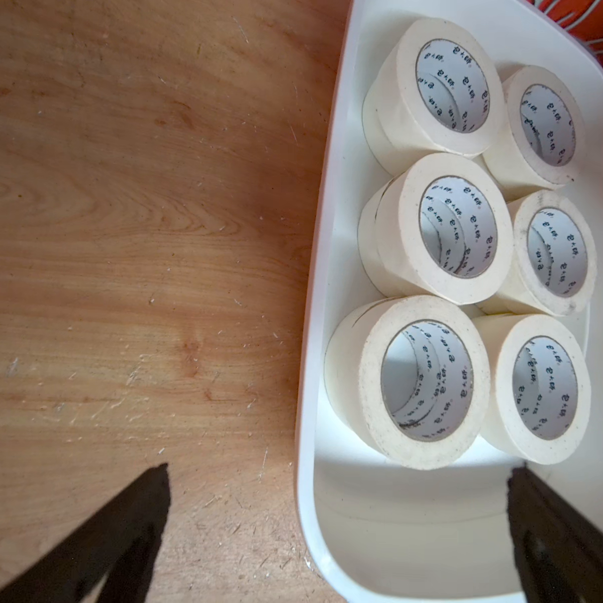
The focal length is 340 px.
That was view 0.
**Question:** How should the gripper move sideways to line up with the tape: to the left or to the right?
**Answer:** Right.

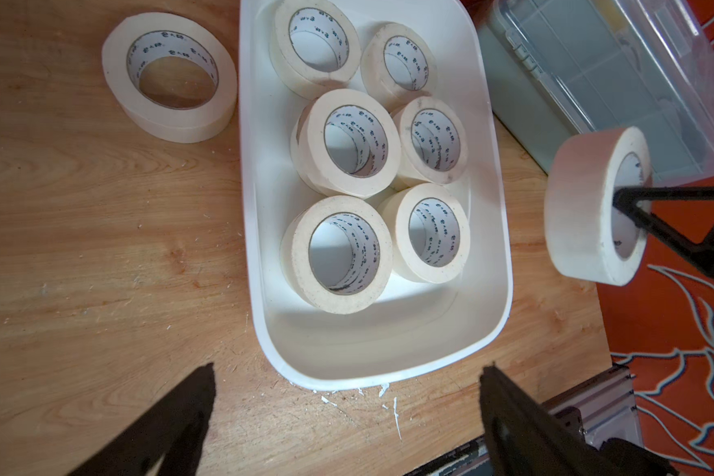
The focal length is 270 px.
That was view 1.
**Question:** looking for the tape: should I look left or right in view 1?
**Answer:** Left.

